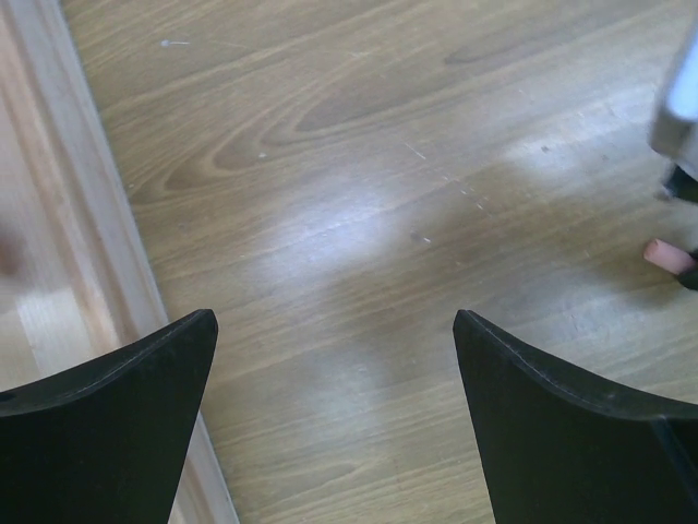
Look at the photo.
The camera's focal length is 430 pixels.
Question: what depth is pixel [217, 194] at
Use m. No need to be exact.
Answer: Around 0.27 meters

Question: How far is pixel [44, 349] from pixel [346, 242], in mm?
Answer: Around 219 millimeters

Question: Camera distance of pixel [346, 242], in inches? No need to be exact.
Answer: Around 10 inches

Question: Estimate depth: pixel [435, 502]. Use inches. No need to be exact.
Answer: Around 11 inches

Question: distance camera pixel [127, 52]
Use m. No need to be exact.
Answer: Around 0.27 meters

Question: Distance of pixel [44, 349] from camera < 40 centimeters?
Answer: Yes

